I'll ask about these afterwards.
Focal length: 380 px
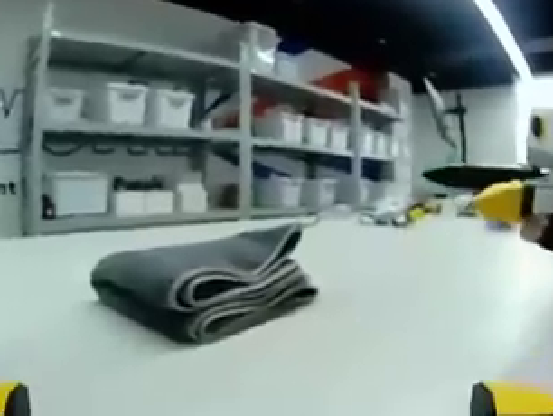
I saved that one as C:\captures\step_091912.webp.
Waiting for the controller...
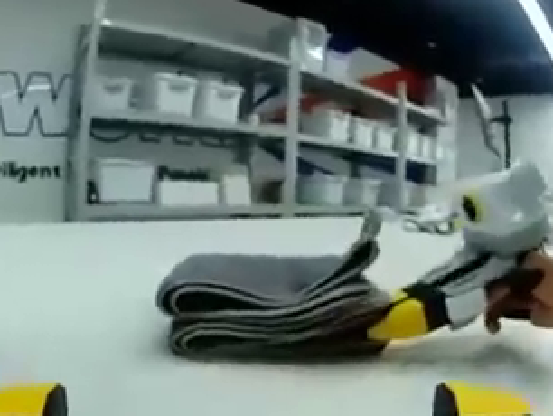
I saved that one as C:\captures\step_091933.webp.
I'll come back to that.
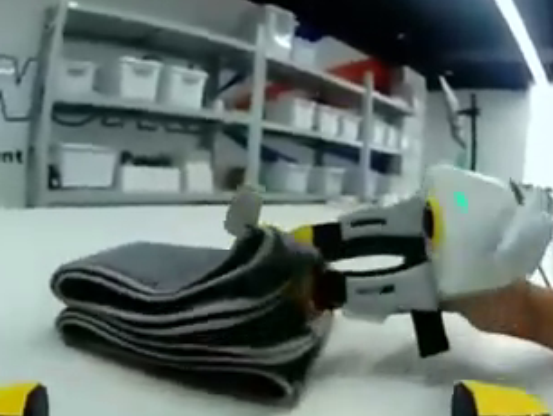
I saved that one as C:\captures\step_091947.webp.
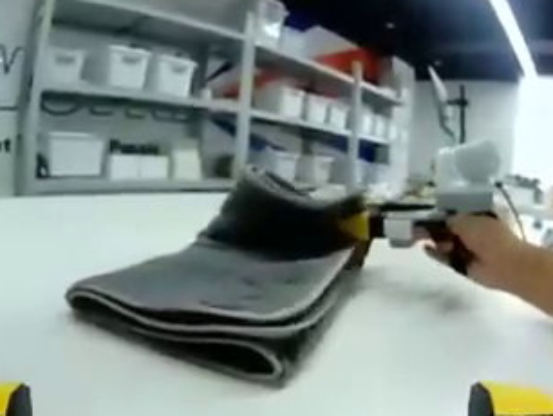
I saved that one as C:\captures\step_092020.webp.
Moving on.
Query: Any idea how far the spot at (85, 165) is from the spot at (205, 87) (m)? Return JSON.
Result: {"estimate_m": 1.37}
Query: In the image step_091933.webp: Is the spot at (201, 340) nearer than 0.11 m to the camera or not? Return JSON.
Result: {"estimate": false}
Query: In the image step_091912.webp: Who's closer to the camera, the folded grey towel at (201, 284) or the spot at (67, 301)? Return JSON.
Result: {"estimate": "folded grey towel at (201, 284)"}
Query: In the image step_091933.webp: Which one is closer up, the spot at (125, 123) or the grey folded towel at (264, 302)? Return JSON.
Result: {"estimate": "grey folded towel at (264, 302)"}
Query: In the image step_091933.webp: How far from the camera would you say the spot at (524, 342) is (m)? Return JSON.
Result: {"estimate_m": 0.30}
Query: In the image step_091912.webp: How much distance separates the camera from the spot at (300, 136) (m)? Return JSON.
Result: {"estimate_m": 3.49}
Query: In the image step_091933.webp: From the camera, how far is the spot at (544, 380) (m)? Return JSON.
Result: {"estimate_m": 0.22}
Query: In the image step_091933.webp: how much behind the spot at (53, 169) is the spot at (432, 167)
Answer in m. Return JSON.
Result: {"estimate_m": 2.63}
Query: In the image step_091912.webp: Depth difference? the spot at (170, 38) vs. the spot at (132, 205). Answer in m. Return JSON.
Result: {"estimate_m": 0.49}
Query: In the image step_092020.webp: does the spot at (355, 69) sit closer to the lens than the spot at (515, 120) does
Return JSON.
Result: {"estimate": true}
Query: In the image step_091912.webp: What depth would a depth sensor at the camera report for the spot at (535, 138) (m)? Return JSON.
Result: {"estimate_m": 0.32}
